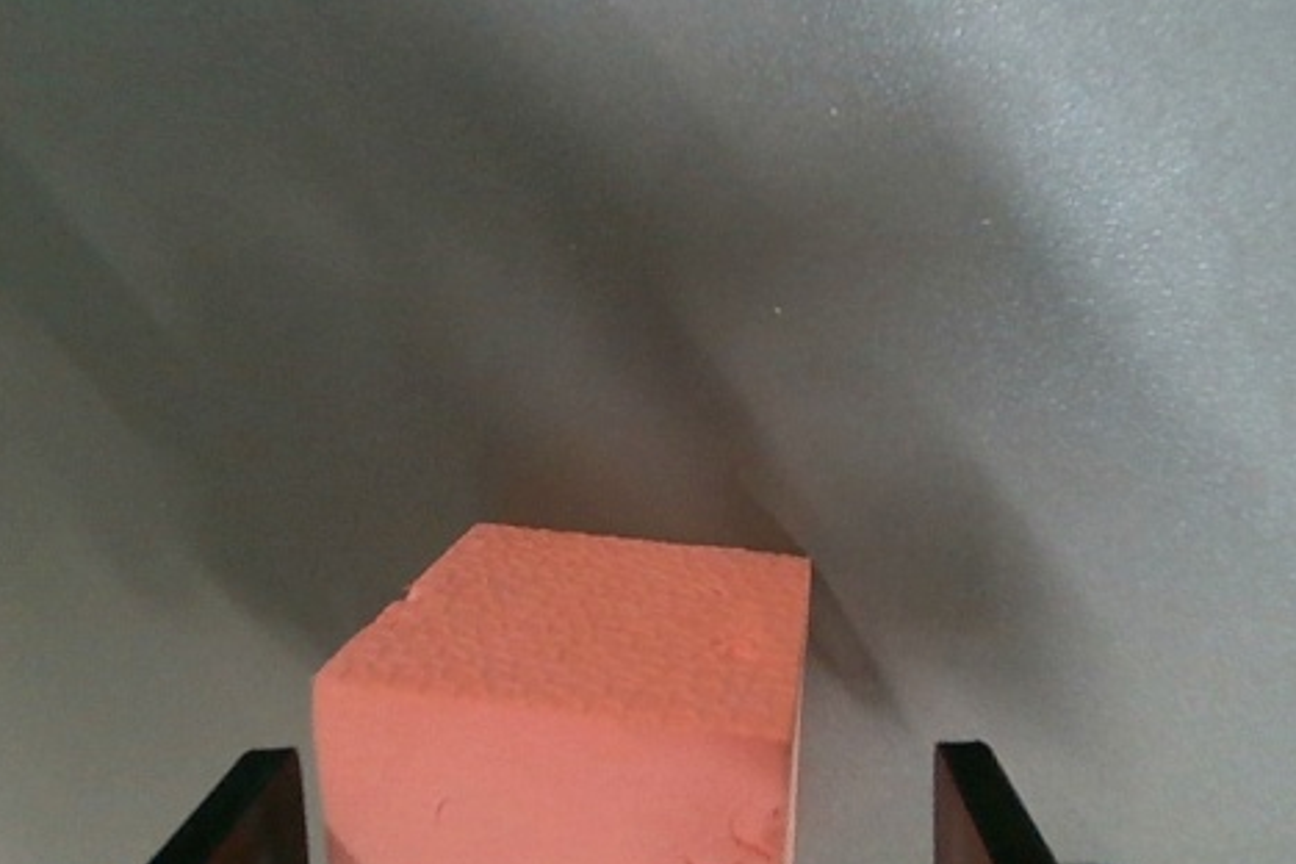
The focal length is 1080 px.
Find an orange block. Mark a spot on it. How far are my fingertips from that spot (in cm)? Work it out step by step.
Where the fingertips would meet: at (623, 762), depth ≈ 16.4 cm
Orange block: at (560, 729), depth ≈ 12.5 cm
Forward = object depth - fingertip depth = 12.5 - 16.4 = -3.9 cm
Right of the fingertips ≈ -0.5 cm
Down from the fingertips ≈ -1.8 cm
Total distance = √(forward² + right² + down²) = √((-3.9)² + (-0.5)² + (-1.8)²) = 4.3 cm
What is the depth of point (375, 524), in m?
0.189
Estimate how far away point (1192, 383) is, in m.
0.164
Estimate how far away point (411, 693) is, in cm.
12.7
